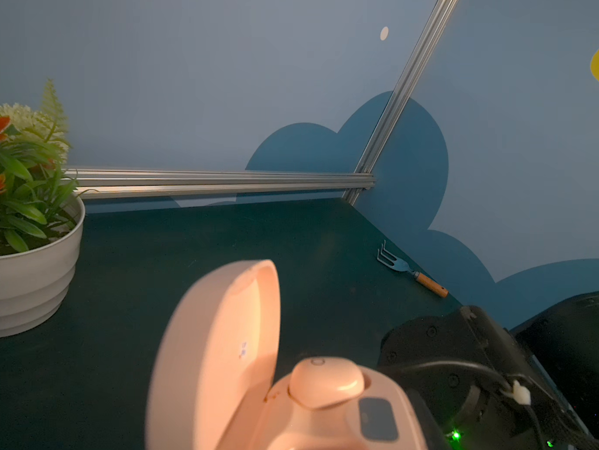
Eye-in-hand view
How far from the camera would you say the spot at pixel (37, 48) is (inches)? 14.1 inches
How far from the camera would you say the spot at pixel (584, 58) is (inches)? 21.1 inches
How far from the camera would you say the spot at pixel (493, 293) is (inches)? 27.1 inches
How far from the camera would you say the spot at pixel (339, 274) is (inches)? 23.5 inches
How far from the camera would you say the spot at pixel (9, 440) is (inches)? 9.9 inches
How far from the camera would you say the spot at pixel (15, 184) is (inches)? 10.1 inches
